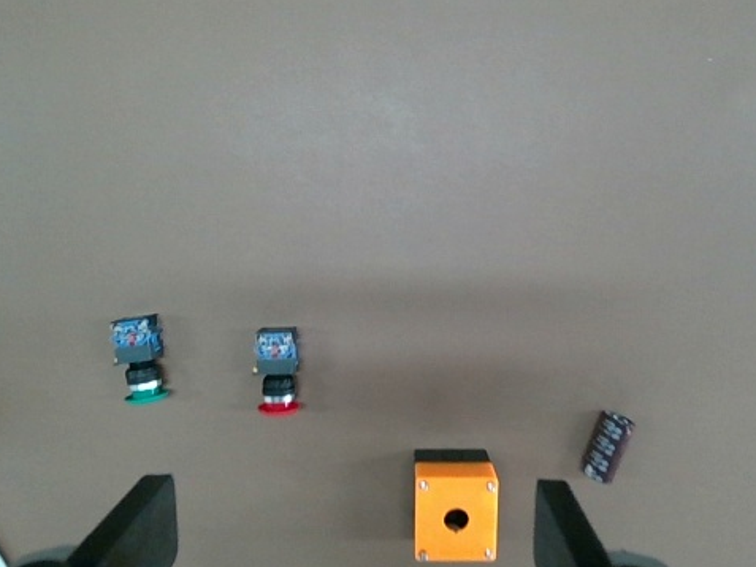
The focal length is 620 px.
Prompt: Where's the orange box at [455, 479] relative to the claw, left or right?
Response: right

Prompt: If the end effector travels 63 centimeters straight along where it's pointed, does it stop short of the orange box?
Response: no

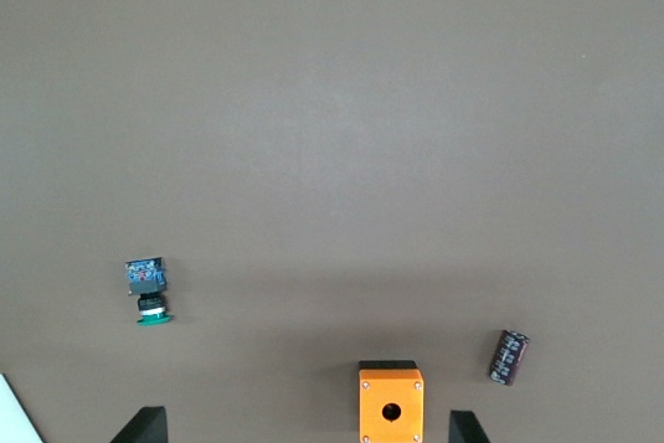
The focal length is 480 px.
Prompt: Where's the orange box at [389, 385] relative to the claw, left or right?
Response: right

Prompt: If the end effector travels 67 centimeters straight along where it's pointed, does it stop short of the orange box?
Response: no

